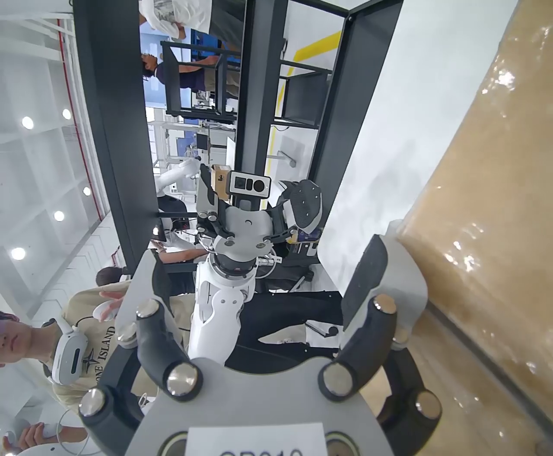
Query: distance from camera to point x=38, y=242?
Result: 355 cm
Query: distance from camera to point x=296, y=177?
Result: 158 cm
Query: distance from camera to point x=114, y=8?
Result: 38 cm
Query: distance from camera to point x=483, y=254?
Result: 7 cm
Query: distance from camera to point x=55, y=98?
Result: 356 cm
